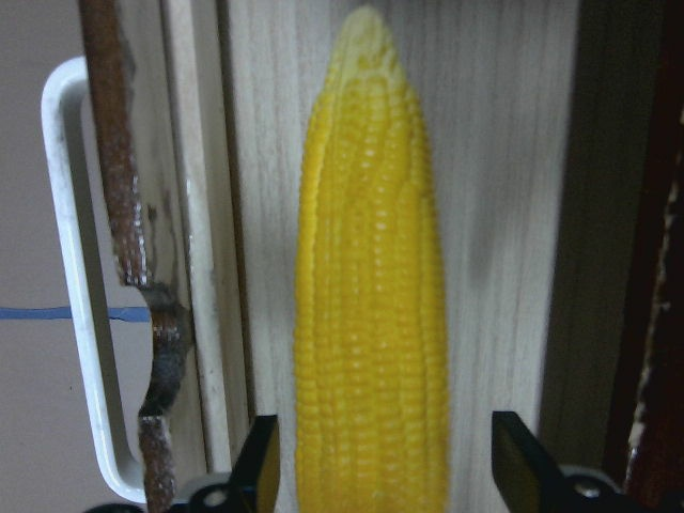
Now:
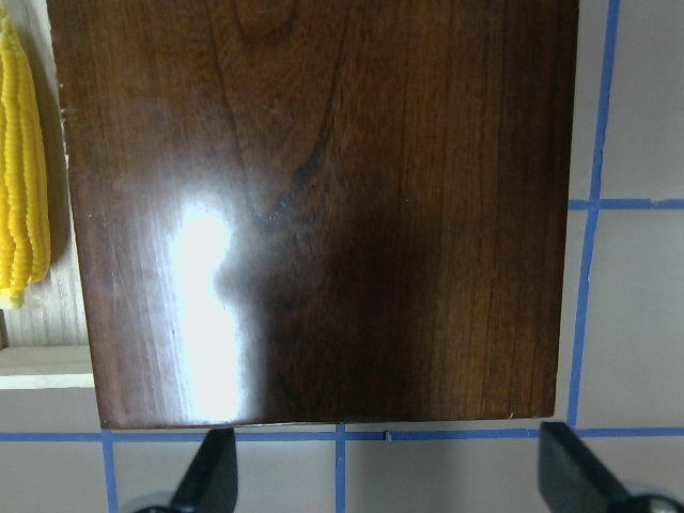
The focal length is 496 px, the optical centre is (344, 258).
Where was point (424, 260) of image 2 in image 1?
out of view
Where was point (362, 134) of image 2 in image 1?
out of view
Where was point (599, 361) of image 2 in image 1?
out of view
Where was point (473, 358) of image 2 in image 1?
out of view
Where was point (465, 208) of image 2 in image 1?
out of view
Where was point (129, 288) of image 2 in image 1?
out of view
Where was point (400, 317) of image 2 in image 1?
out of view
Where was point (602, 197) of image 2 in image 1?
out of view
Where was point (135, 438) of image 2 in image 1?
out of view
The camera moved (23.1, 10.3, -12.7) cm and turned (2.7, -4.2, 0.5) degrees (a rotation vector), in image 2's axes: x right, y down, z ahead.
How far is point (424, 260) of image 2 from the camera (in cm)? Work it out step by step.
Same point in image 1: out of view, so can't triangulate
Depth ≈ 26.6 cm
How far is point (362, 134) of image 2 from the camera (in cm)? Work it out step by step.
Same point in image 1: out of view, so can't triangulate
Depth ≈ 25.3 cm
